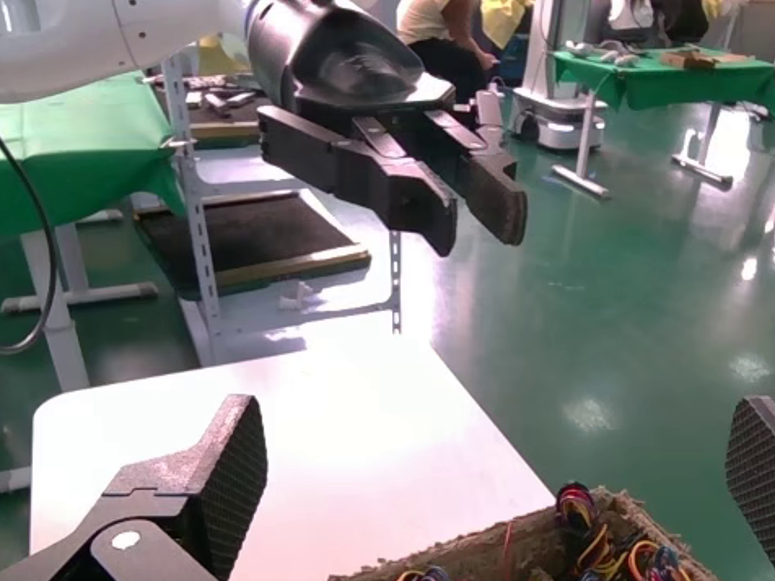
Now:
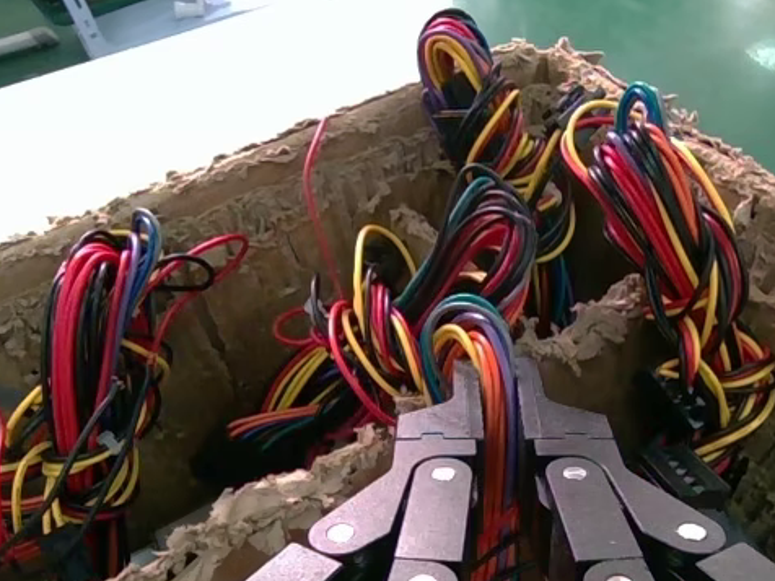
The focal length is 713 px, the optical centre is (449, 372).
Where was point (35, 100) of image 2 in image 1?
[203, 386]
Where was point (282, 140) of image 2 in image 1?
[489, 532]
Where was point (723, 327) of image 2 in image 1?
out of view
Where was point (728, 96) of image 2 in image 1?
[711, 420]
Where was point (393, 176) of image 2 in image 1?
[535, 551]
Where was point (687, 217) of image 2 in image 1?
out of view
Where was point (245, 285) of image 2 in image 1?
out of view
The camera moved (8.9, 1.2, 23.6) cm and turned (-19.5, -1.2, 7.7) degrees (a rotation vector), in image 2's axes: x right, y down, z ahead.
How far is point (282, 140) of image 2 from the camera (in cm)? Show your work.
Match in image 1: (489, 532)
Lens distortion: small
With the camera's turn undone = (489, 532) rotated by (19.5, 1.2, -7.7) degrees = (508, 279)
Shift in x = 508 - 282 = 226 px
Pixels from centre = 508 - 449 = 59 px
Depth = (focal length · move right - pixels from centre · move ahead) / shift = (713 · 8.9 - 59 · 23.6) / 226 = (6345.7 - 1392.4) / 226 = 4953.3 / 226 = 21.9 cm
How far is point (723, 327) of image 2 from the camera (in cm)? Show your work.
Match in image 1: out of view, so can't triangulate
Depth ≈ 17.1 cm
